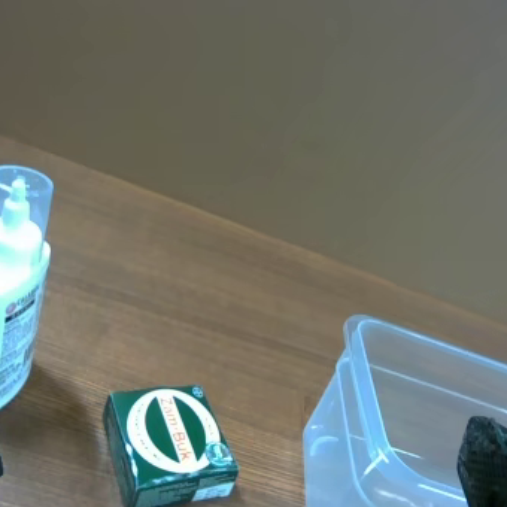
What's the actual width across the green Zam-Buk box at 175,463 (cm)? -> 6.3
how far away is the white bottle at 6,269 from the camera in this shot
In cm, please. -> 23.0
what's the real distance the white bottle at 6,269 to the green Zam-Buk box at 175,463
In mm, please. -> 132
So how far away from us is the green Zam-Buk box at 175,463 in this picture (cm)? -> 25.9
